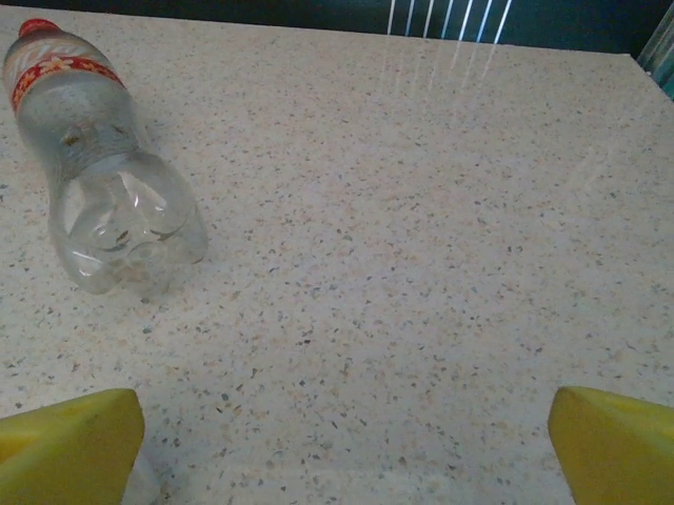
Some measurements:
Operator: In this picture, how far from the camera is pixel [582, 309]? No need to be exact. Write numbers in words.
Robot: twenty-two centimetres
Operator: Find the depth of pixel [614, 309]. No need to be exact. Write numbers in words.
Robot: twenty-two centimetres
Operator: Depth estimate for pixel [408, 89], please. No need to be exact. Write numbers in words.
Robot: thirty-five centimetres
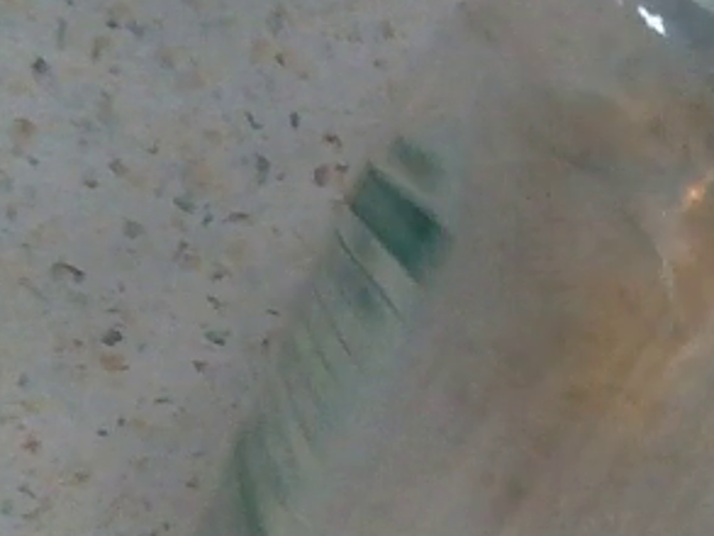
Operator: In this picture, how far from the camera is pixel [159, 164]? No need to be exact. Write numbers in words.
Robot: thirteen centimetres
Operator: Find the depth of pixel [364, 157]. No need to be exact. Write numbers in words.
Robot: thirteen centimetres
Operator: Depth estimate for pixel [388, 281], please. No need to be exact. Write numbers in words.
Robot: thirteen centimetres
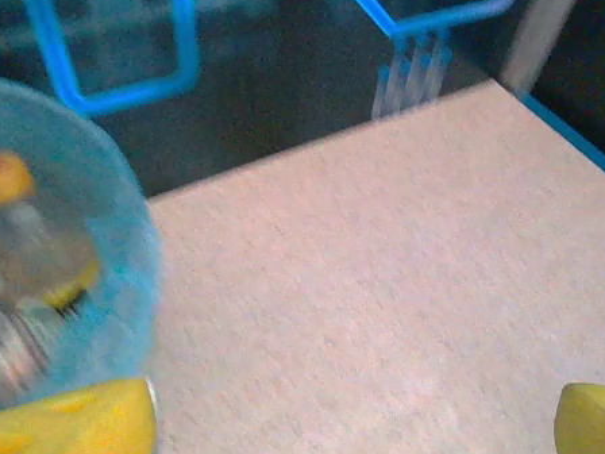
Operator: In this picture, how far from the camera is pixel [201, 130]? No need to be exact. Write numbers in words.
Robot: sixty centimetres
Operator: Find the depth of the bin wall at [118, 284]. No need to be exact. Write numbers in words.
Robot: twenty-four centimetres
Operator: Depth estimate for pixel [123, 16], please. No need to be exact. Write numbers in words.
Robot: forty-seven centimetres
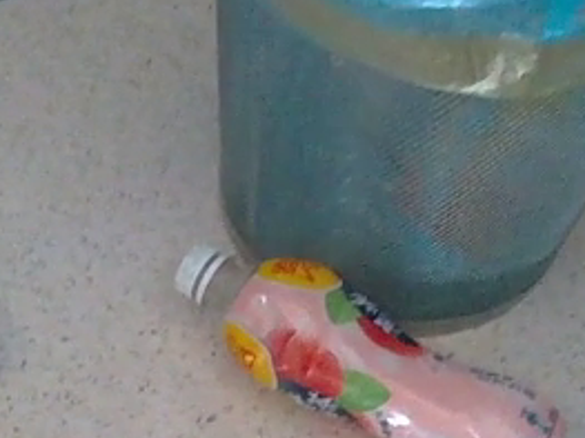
Operator: In this picture, how far from the camera is the pink bottle at [390, 383]? No need to be exact. Write numbers in words.
Robot: forty-two centimetres
Operator: Find the depth of the bin at [468, 87]. No need to be exact. Write numbers in words.
Robot: thirty-five centimetres
Operator: Depth estimate for pixel [452, 390], please. No need to be exact. Write numbers in words.
Robot: forty-one centimetres
